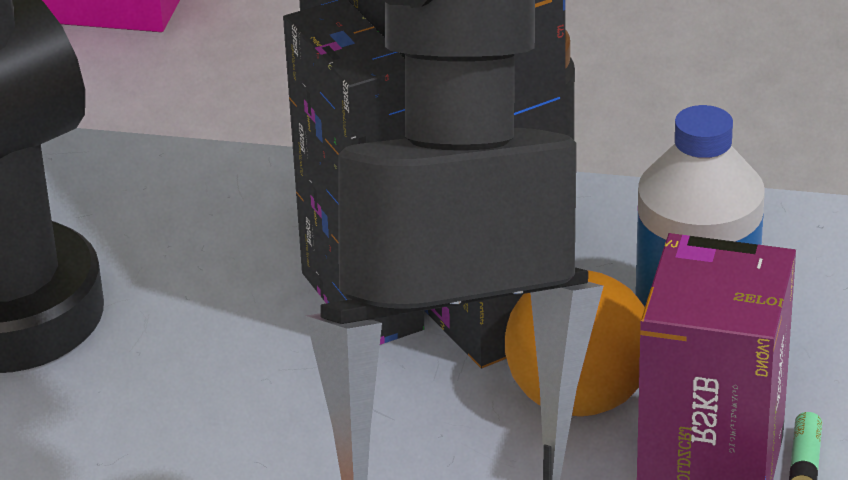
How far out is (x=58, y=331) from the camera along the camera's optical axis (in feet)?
4.56

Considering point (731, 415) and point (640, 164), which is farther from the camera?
point (640, 164)

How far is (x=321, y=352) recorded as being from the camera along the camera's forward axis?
1.06m

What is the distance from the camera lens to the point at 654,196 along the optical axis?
133.5 cm

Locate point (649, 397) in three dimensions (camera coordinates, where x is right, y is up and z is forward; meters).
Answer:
(0.110, -0.077, 1.245)

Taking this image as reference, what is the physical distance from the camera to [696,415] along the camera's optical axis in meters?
1.24

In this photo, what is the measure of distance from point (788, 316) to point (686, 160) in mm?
108

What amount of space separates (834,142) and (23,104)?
1.92 metres

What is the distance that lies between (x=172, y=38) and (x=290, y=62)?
2.00m

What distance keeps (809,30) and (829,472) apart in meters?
2.07

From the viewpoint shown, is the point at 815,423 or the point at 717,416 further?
the point at 815,423

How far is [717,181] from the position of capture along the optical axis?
1.32m

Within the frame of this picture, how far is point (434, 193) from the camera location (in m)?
1.05

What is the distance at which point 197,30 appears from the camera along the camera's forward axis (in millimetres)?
3363

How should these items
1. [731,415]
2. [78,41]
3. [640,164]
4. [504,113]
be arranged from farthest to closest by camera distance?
[78,41], [640,164], [731,415], [504,113]

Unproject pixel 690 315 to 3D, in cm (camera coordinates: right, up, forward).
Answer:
(12.8, -3.6, 122.0)

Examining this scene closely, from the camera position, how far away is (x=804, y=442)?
1.31 metres
